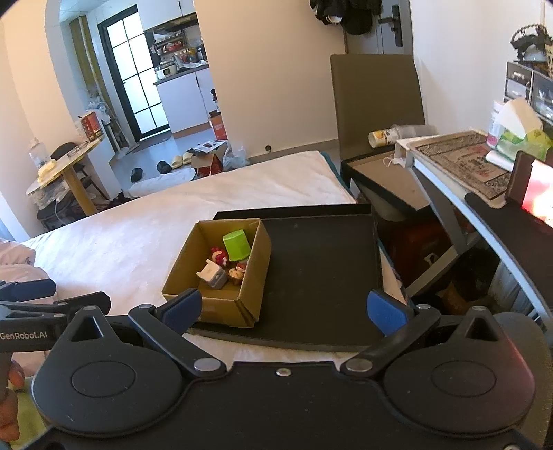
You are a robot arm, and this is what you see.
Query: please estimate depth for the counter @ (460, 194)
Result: I'd say 11.1 inches.
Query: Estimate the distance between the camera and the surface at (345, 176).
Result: 31.5 inches from the camera.
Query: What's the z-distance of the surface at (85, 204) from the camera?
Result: 43.4 inches, roughly.
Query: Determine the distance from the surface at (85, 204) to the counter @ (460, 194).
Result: I'd say 61.5 inches.
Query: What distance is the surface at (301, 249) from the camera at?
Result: The camera is 21.9 inches from the surface at (301, 249).
